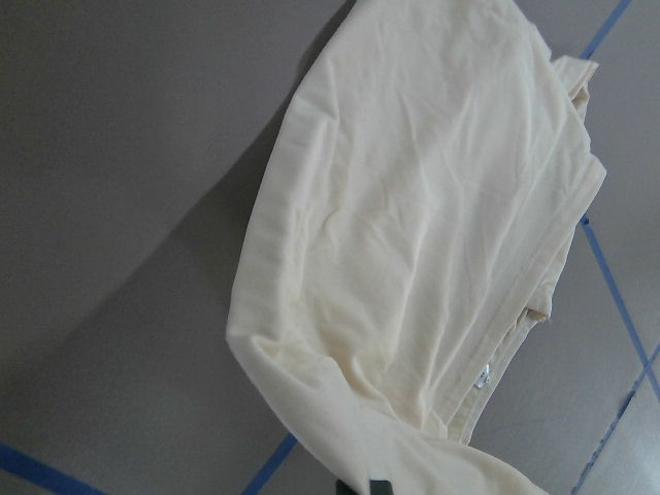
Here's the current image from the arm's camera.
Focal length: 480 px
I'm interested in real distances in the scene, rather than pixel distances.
### Let me check the distance from the spot at pixel (125, 432) to the spot at pixel (159, 386).
around 2.9 cm

### Estimate the distance that separates the spot at pixel (583, 443) and the spot at pixel (358, 452).
around 46.2 cm

### Compute the depth of the spot at pixel (358, 452) in camera coordinates.
around 17.3 cm

